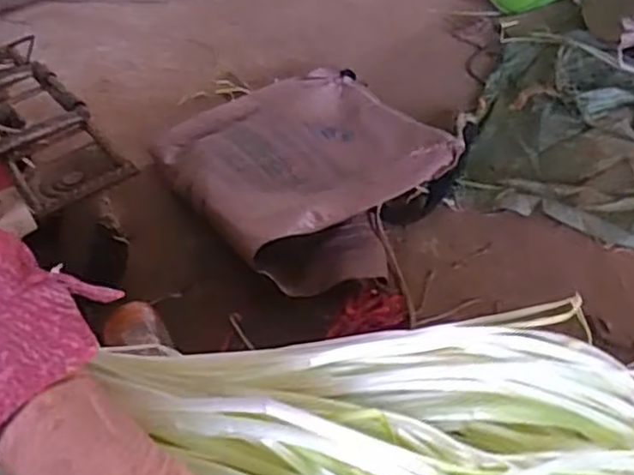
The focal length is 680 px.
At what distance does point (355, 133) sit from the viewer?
0.986 m

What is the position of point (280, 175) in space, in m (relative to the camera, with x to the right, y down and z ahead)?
(-0.048, -0.083, 0.882)

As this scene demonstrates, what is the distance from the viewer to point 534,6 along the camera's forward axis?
4.017 feet

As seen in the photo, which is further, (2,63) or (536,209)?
(2,63)

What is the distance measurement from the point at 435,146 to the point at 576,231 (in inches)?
8.39

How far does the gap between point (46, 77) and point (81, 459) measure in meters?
0.762

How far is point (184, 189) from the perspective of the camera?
0.896 metres

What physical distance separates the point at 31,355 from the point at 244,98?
870 mm

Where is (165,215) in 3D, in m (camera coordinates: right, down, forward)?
(-0.214, -0.033, 0.952)

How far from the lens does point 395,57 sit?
3.828ft

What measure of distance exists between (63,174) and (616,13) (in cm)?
99.5

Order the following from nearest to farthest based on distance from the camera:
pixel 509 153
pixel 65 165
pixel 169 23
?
pixel 65 165, pixel 509 153, pixel 169 23

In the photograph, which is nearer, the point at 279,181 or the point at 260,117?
the point at 279,181

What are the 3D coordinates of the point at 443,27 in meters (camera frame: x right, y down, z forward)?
(0.240, -0.399, 1.253)

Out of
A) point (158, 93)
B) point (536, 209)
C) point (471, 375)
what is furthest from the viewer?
point (158, 93)

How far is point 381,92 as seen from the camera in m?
1.154

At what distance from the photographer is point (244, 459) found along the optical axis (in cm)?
29.9

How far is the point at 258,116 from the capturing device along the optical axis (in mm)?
1022

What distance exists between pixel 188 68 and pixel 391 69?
1.284 ft

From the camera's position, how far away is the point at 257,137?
0.963 m

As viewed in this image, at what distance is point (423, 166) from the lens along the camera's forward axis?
891 millimetres

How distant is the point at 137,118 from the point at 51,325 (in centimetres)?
97.5
